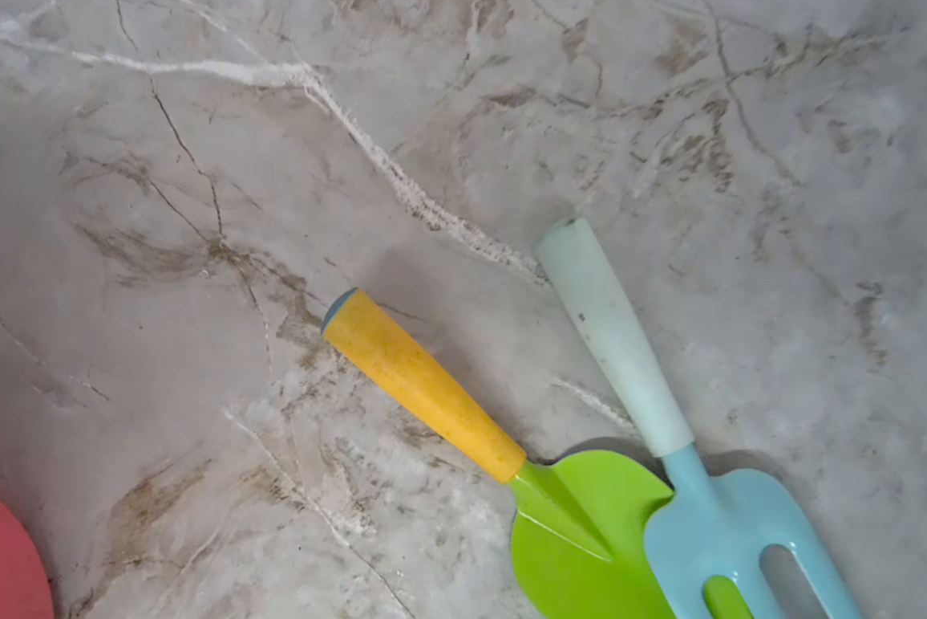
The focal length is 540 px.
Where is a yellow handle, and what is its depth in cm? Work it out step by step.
Location: (364, 333)
Opposite edges: (334, 306), (517, 471)
Span in the image = √((517 - 334)² + (471 - 306)²) = 246 px
Actual span ≈ 10.0 cm
Depth = focal length · actual span / span in the image = 540 · 10.0 / 246 = 22.0 cm
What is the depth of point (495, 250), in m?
0.26
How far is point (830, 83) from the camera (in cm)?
24.7
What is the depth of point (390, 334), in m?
0.23
